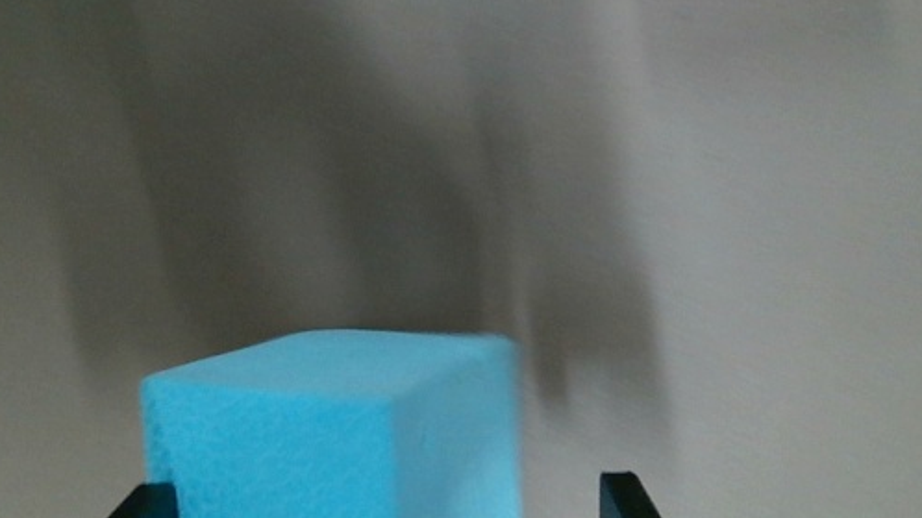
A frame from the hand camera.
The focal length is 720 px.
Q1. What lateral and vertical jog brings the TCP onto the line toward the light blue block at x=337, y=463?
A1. I'd say 0.8 centimetres left and 2.1 centimetres up.

